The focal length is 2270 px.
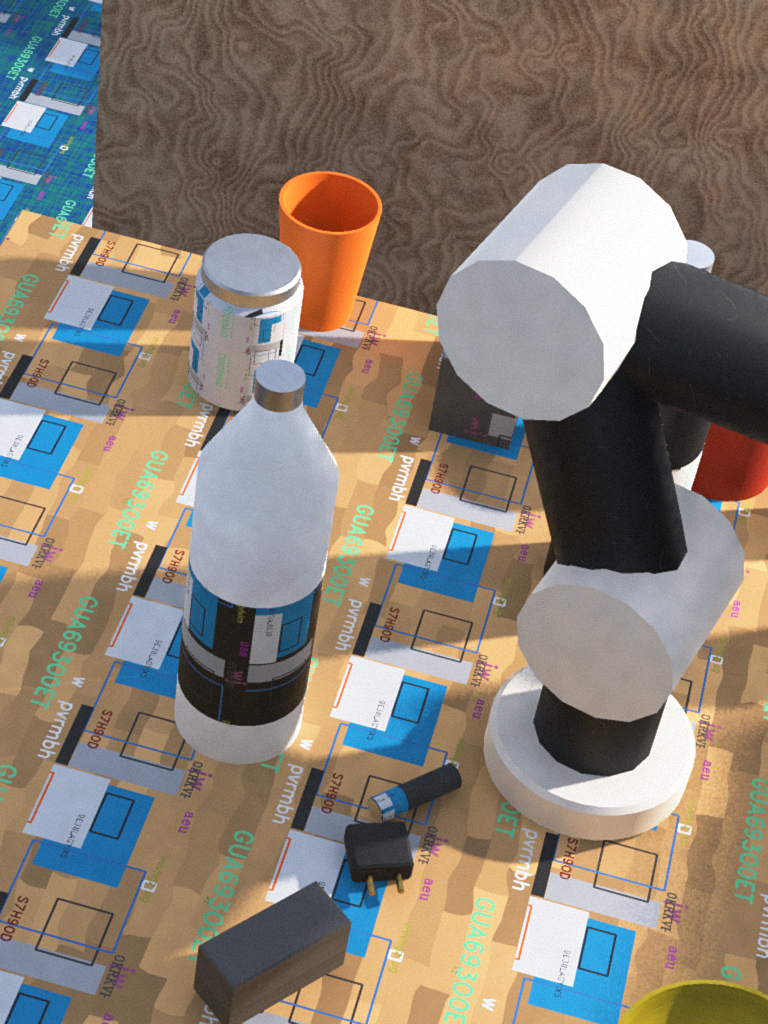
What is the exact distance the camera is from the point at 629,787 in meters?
1.521

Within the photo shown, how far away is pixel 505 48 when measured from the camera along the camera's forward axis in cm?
199.1

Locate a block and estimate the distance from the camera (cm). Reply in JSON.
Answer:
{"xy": [271, 955], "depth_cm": 137.4}

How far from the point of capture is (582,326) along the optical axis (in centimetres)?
127.6

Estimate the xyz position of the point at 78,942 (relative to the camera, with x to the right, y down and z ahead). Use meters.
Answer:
(-0.191, 0.269, 1.420)

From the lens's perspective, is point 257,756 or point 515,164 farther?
point 515,164

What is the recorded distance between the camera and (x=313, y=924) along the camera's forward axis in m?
1.394

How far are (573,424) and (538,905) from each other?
33.8cm

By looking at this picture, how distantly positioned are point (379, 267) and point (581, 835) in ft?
2.669

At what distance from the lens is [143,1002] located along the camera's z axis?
139.5 cm

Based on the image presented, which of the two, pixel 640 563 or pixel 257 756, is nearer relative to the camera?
pixel 640 563

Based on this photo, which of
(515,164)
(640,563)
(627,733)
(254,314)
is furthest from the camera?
(515,164)

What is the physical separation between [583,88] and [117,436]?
552 millimetres

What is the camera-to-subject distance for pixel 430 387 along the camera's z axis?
6.041ft

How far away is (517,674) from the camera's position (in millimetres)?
1581

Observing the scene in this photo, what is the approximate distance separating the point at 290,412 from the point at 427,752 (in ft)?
1.047

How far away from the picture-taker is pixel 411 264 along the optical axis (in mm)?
2173

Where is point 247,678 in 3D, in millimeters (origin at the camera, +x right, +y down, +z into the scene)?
(-89, 108, 1476)

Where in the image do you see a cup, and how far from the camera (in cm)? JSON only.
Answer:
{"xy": [325, 250], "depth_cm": 180.2}
